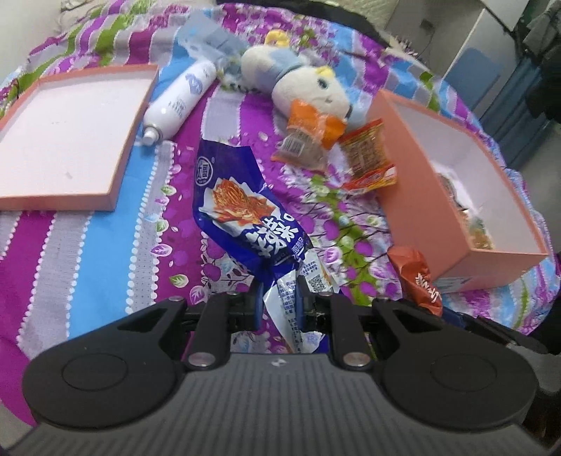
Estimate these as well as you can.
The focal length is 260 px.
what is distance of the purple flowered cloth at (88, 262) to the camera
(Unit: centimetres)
21.9 cm
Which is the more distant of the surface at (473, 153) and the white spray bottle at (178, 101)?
the surface at (473, 153)
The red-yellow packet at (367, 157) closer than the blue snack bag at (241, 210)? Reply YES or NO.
NO
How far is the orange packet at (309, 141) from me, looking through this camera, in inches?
14.8 in
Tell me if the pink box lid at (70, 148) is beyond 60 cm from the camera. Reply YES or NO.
NO
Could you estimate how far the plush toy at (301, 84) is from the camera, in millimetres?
389 mm
